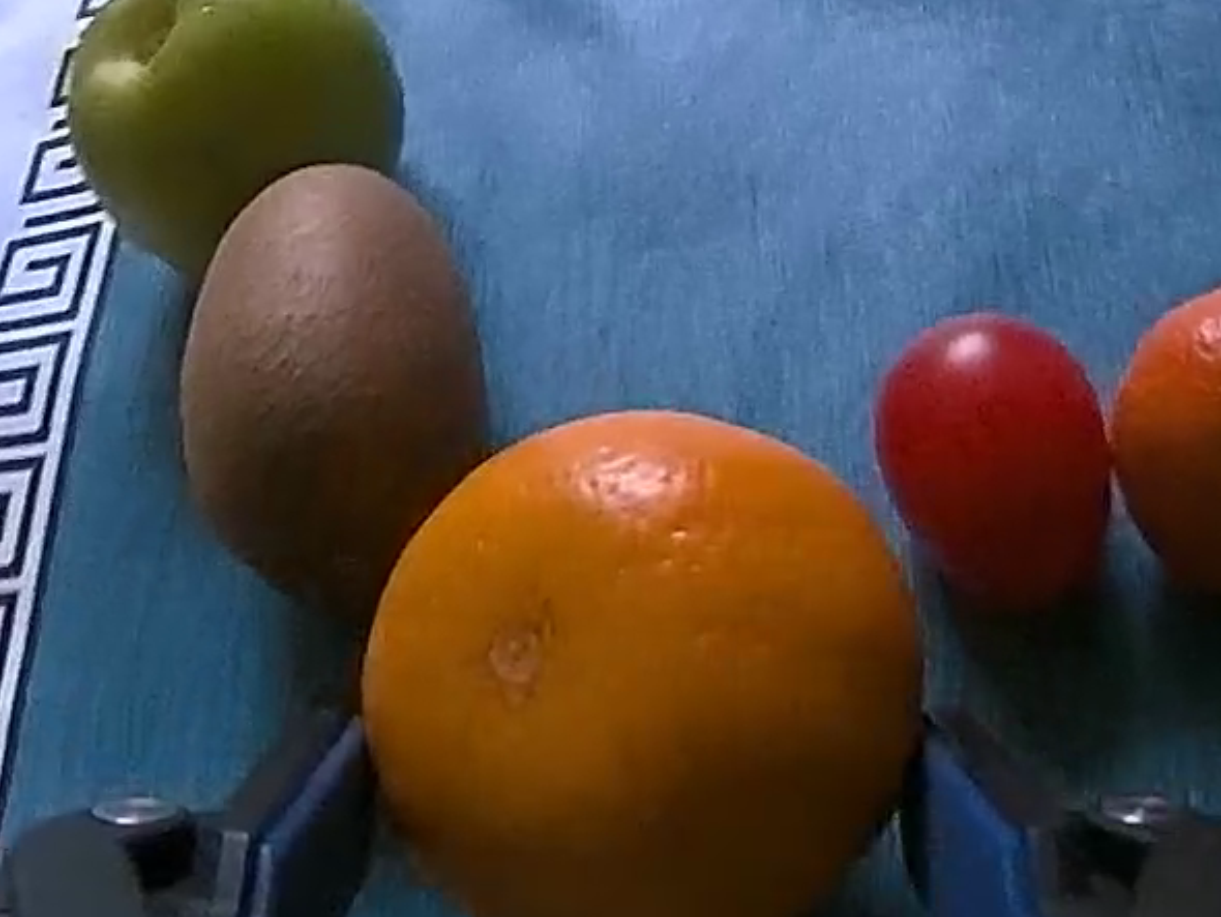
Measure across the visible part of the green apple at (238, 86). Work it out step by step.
Actual size ≈ 5.1 cm
Edge pixels: (85, 175), (370, 11)
Size in the image = √((370 - 85)² + (175 - 11)²) = 329 px
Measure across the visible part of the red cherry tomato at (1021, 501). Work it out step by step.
Actual size ≈ 3.7 cm
Edge pixels: (934, 326), (1069, 596)
Size in the image = √((1069 - 934)² + (596 - 326)²) = 302 px
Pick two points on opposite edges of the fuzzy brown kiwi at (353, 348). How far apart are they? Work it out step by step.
Actual size ≈ 5.2 cm
Edge pixels: (218, 538), (441, 225)
Size in the image = √((441 - 218)² + (538 - 225)²) = 384 px
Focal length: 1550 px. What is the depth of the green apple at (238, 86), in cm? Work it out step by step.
Depth = focal length × actual size / size in the image = 1550 × 5.1 / 329 = 24.0 cm
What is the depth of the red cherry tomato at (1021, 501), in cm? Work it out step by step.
Depth = focal length × actual size / size in the image = 1550 × 3.7 / 302 = 19.0 cm
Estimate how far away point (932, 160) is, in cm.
23.1
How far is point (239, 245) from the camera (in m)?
0.203
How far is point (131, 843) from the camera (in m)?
0.099
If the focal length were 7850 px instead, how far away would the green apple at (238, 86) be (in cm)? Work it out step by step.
Depth = focal length × actual size / size in the image = 7850 × 5.1 / 329 = 121.7 cm
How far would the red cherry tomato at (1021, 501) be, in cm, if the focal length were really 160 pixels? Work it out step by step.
Depth = focal length × actual size / size in the image = 160 × 3.7 / 302 = 2.0 cm
